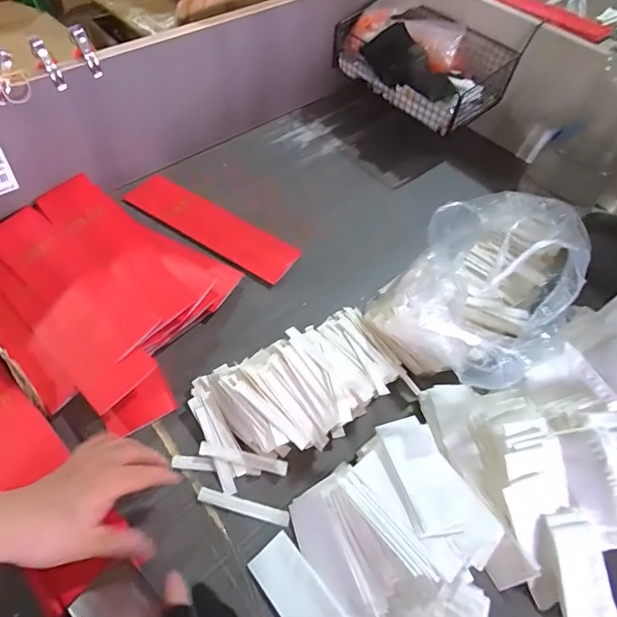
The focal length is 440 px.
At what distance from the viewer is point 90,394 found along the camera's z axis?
45.9 cm

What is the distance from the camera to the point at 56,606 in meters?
0.356

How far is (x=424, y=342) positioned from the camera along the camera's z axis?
1.697 ft

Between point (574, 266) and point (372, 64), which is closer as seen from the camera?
point (574, 266)

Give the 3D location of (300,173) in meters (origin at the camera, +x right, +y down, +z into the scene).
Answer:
(-0.016, -0.233, 0.739)

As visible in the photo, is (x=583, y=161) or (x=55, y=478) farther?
(x=583, y=161)

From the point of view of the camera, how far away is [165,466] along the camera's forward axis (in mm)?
408

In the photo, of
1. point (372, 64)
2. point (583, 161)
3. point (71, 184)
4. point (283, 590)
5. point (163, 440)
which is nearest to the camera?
point (283, 590)

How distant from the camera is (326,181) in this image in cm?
73.1

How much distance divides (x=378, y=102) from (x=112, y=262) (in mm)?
618

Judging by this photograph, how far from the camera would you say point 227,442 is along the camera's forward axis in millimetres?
473

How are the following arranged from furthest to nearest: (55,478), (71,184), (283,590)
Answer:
1. (71,184)
2. (283,590)
3. (55,478)

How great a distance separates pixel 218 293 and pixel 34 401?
0.755 feet

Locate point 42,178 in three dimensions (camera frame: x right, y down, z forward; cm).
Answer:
(-36.2, -17.8, 56.0)

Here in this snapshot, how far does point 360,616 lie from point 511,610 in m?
0.142

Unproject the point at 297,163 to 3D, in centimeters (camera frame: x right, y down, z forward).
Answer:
(-2.1, -25.2, 74.7)

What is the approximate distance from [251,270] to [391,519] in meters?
0.337

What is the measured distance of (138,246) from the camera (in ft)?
1.807

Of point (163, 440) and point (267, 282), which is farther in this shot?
point (267, 282)

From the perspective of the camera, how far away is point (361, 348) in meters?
0.532

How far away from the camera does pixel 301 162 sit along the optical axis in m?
0.751

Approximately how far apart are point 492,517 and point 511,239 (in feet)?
0.923

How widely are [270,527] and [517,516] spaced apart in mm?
232
